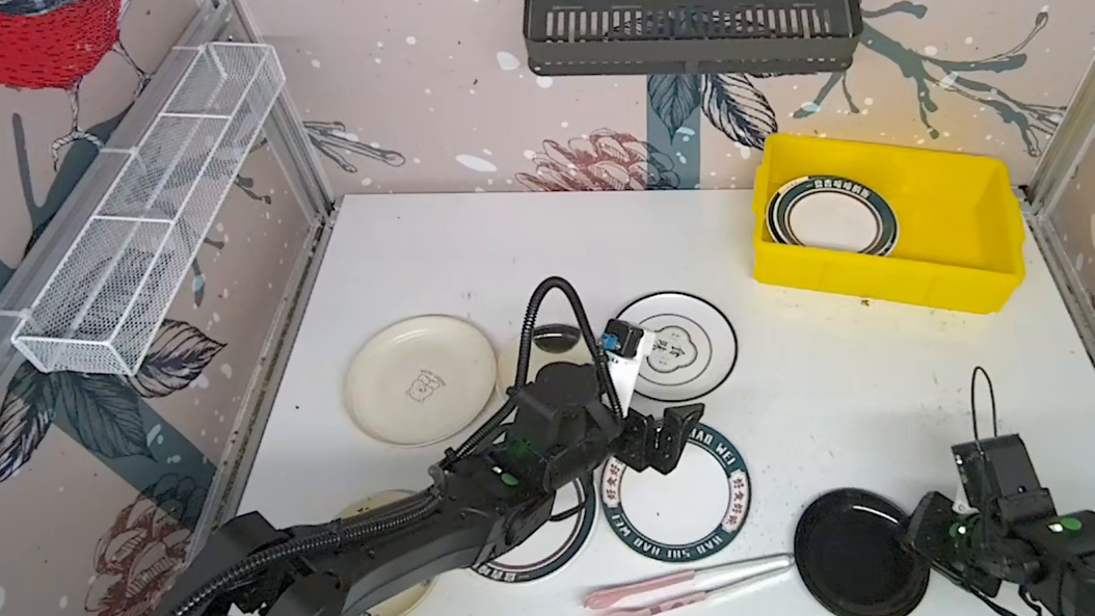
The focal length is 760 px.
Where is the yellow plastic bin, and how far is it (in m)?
(961, 244), 1.175 m
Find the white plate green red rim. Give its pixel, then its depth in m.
(831, 214), 1.206 m
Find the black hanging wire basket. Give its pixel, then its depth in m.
(583, 17), 0.978 m
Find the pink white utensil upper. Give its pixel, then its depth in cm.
(594, 597), 82.0 cm
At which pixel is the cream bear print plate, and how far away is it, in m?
(419, 380), 1.022 m
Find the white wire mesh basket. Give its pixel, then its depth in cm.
(138, 214), 79.0 cm
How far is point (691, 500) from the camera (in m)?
0.907
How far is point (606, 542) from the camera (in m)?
0.876
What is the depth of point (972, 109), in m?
1.178
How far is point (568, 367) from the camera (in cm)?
69.1
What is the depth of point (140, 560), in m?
0.841
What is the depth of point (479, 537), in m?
0.596
